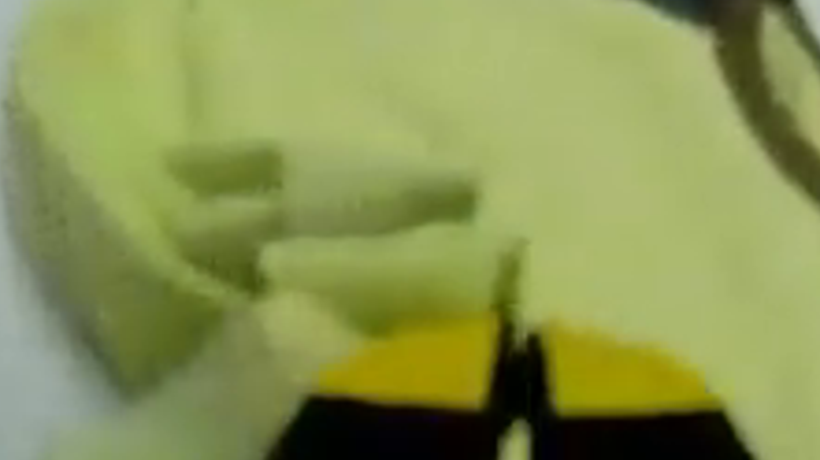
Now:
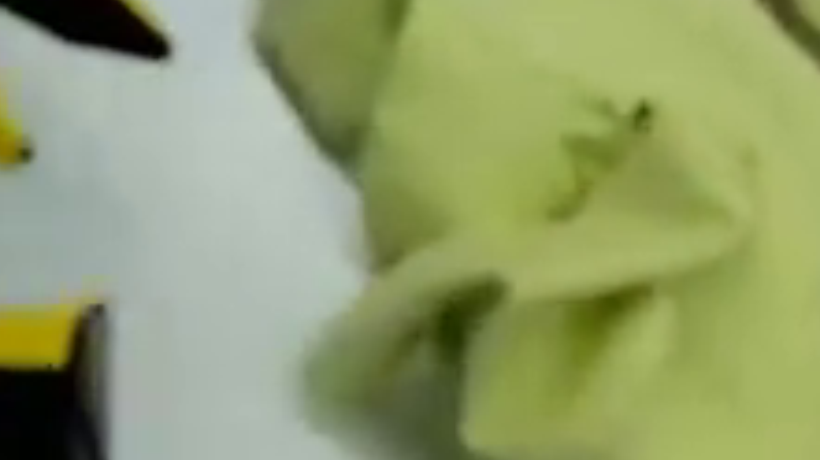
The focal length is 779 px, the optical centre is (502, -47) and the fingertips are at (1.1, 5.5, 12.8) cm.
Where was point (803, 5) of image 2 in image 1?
[770, 69]
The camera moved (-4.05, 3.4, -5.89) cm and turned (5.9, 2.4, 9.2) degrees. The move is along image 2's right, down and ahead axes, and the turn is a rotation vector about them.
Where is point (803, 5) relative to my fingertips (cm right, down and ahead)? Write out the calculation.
Same point in image 1: (770, 69)
Lens distortion: noticeable, but triangulation still works here
With the camera's turn undone = (770, 69) rotated by (-5.9, -2.4, -9.2) degrees = (760, 108)
Parallax in y = 108 - 5 = 103 px
Pixels from centre = 108 - (-47) = 155 px
Depth = (focal length × move down - pixels from centre × move ahead) / parallax = (779 × 3.4 - 155 × (-5.89)) / 103 = (2648.6 - (-912.95)) / 103 = 3561.55 / 103 = 34.6 cm
Right of the camera ≈ 14.1 cm
Down from the camera ≈ 2.5 cm
Offset = (right, down, depth) - fingertips = (14.1, 2.5, 34.6) - (1.1, 5.5, 12.8) = (13.0, -3.0, 21.8) cm
Would the fingertips close on that exact spot? no
